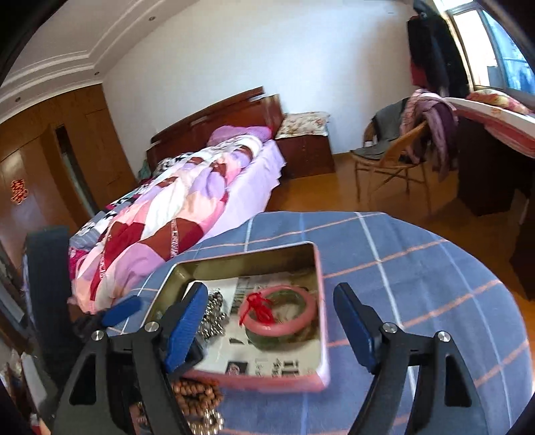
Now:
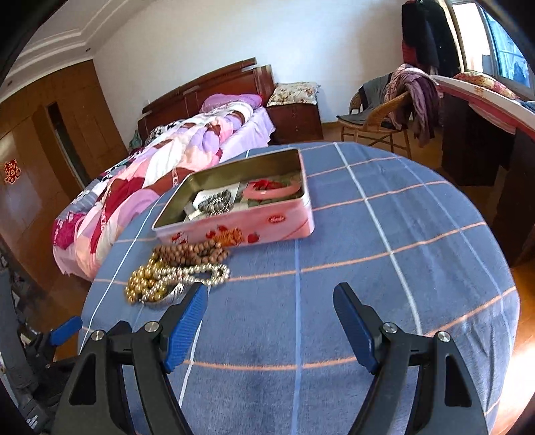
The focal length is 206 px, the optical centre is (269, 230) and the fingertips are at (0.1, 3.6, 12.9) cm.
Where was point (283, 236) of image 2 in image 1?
[289, 392]
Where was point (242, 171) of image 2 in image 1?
[241, 262]
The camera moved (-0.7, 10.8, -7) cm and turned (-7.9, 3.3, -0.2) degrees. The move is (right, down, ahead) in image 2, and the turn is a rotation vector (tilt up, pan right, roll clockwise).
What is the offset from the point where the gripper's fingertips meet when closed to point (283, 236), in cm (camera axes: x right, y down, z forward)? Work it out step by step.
Same point in image 1: (289, 392)
Lens distortion: too large to triangulate
Estimated depth ≈ 21.8 cm
Right of the camera = (x − centre x) × depth / focal length = (283 − 269) × 21.8 / 206 = 1.5 cm
Down from the camera = (y − centre y) × depth / focal length = (236 − 230) × 21.8 / 206 = 0.6 cm
From the fingertips = (right, down, depth) − fingertips = (1.5, 0.6, 21.8) − (0.1, 3.6, 12.9) = (1.4, -3.0, 8.9) cm
If I closed now, would that point be between the fingertips? no
